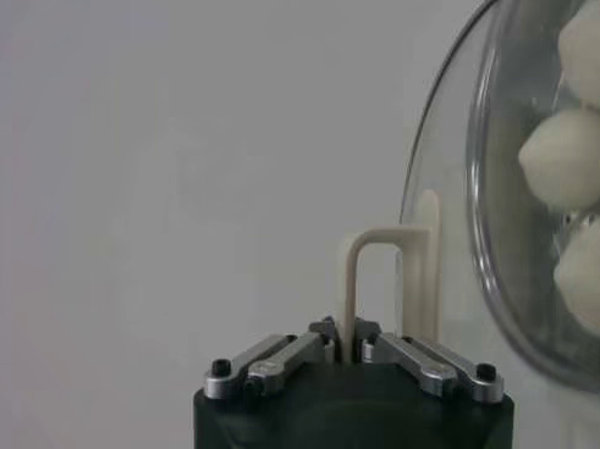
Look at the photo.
Is the camera more than 200 millimeters away from the point at x=337, y=23? Return a boolean. true
Is the camera more than 280 millimeters away from the point at x=161, y=156? Return a boolean. true
Is the camera more than 1000 millimeters away from the point at x=14, y=128? Return a boolean. false
Is the camera more than 940 millimeters away from the point at x=130, y=111? Return a boolean. false
